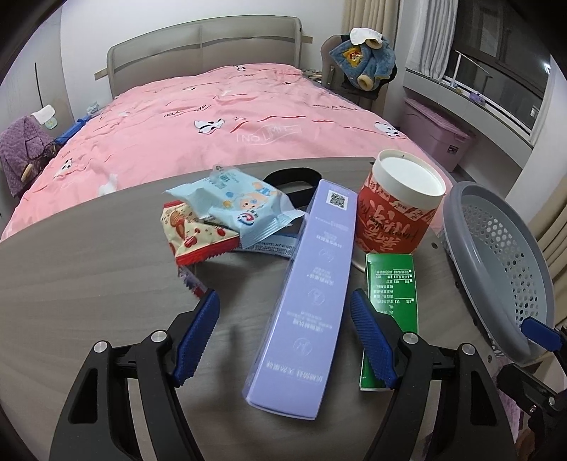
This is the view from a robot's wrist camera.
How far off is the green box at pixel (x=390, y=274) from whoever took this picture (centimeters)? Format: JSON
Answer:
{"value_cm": 11.4}
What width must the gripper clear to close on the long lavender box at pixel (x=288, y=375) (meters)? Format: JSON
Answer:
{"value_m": 0.030}
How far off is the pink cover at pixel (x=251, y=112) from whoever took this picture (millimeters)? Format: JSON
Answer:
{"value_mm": 477}
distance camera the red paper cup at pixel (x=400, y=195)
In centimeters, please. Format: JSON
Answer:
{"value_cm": 11.3}
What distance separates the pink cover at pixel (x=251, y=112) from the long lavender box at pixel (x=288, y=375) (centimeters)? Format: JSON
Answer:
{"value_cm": 55.8}
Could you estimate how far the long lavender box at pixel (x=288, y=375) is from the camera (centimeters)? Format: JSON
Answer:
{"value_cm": 7.8}
